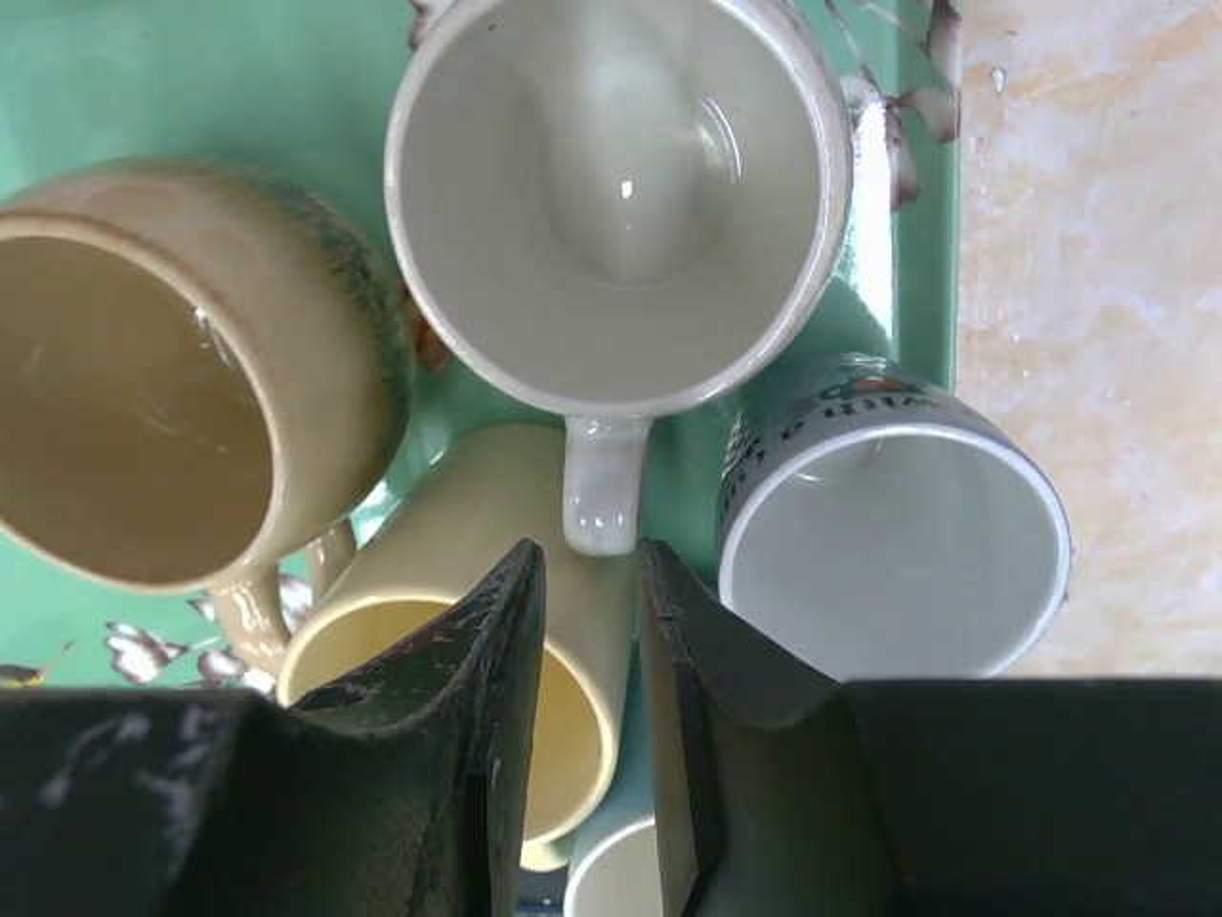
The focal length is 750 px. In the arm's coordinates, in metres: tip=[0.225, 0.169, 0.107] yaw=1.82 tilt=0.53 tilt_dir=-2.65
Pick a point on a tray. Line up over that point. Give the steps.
Tray: pixel (277, 85)
Where the gripper would land: (603, 531)
Gap right in the image ~ -0.103 m
Gap up in the image ~ 0.096 m
Image right, in the arm's axes = (cos(yaw), sin(yaw)) = (cos(1.82), sin(1.82)) = (-0.247, 0.969)
Image up, in the arm's axes = (-sin(yaw), cos(yaw)) = (-0.969, -0.247)
Move = gap right * image right + gap up * image up = -0.103 * (-0.247, 0.969) + 0.096 * (-0.969, -0.247) = (-0.068, -0.124) m
New position = tip + move = (0.225, 0.169) + (-0.068, -0.124) = (0.157, 0.045) m
Distance to move = sqrt((-0.068)**2 + (-0.124)**2) = 0.141 m
Lined up to begin with (within 0.02 m)? 0.141 >= 0.02, so no
